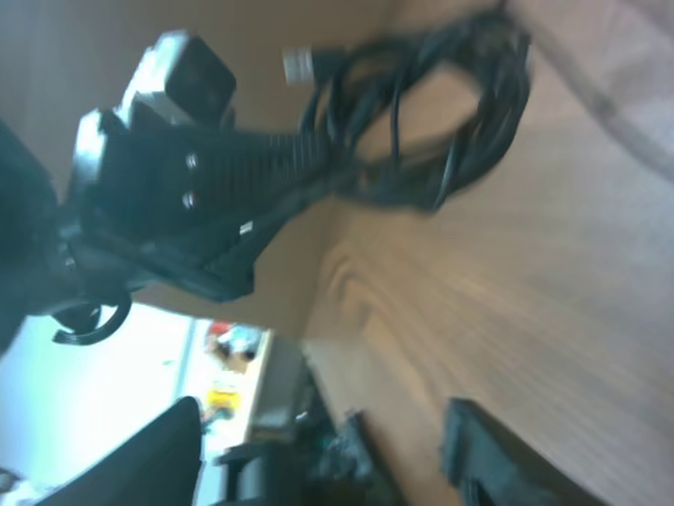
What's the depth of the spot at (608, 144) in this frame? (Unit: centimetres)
29
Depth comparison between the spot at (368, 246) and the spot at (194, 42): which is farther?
spot at (368, 246)
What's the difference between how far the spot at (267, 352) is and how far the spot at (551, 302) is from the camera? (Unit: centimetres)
182
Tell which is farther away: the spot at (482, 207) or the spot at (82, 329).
spot at (482, 207)
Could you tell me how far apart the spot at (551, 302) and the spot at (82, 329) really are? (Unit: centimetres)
30
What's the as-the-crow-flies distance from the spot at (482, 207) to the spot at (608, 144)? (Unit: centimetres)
13
